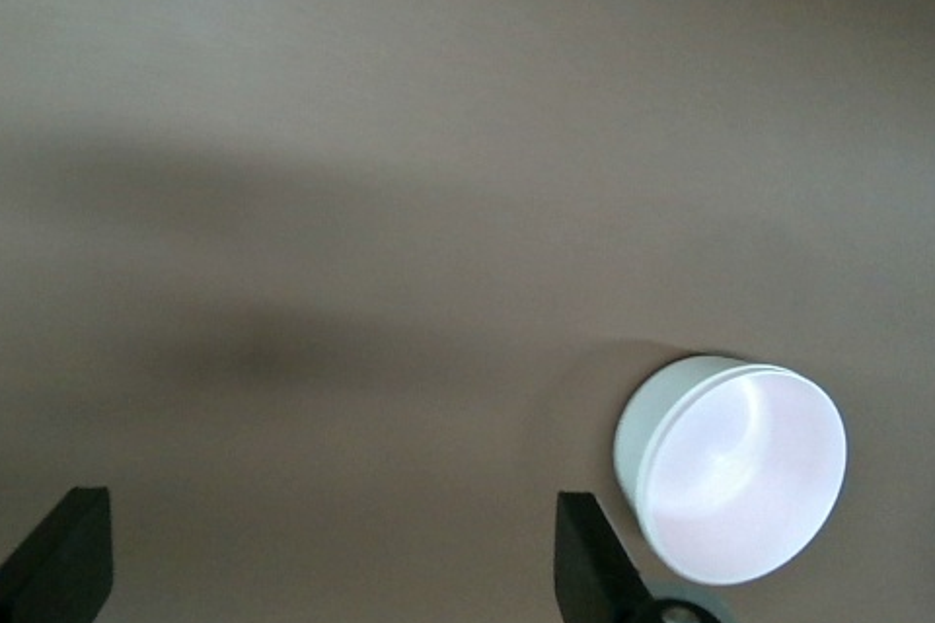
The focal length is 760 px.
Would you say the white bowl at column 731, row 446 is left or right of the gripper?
Right.
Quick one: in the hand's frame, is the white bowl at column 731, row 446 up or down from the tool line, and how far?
88 millimetres down.
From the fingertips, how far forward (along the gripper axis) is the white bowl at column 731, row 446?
Around 253 millimetres.
